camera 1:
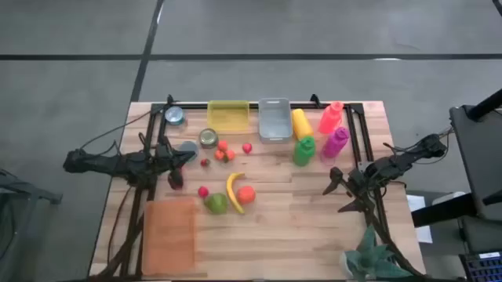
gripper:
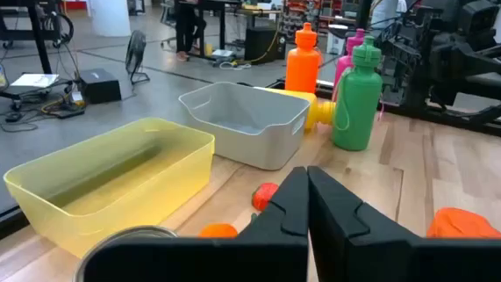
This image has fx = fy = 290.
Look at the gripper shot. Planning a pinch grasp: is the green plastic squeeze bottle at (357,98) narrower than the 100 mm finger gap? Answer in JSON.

{"answer": true}

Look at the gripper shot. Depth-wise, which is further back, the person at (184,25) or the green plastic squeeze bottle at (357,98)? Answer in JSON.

{"answer": "person"}

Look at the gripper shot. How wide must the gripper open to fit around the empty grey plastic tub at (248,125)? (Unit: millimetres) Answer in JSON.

{"answer_mm": 204}

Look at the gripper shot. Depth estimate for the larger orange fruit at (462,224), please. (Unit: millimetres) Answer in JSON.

{"answer_mm": 271}

